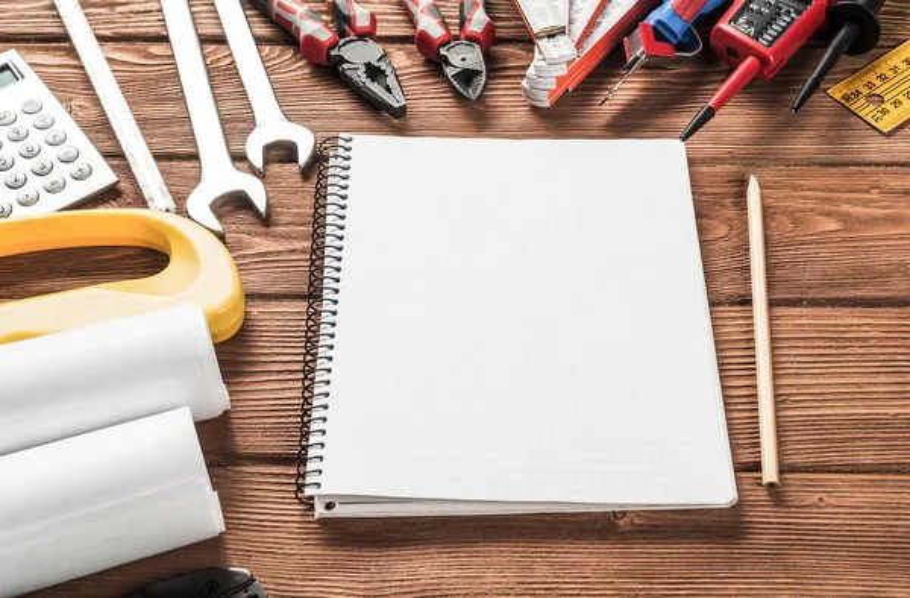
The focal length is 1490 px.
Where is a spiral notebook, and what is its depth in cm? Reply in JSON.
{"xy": [507, 333], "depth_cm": 65.4}
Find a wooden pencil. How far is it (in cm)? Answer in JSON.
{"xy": [762, 340], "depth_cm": 65.4}
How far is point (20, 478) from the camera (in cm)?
57.5
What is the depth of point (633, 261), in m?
0.678
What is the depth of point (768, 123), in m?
0.733
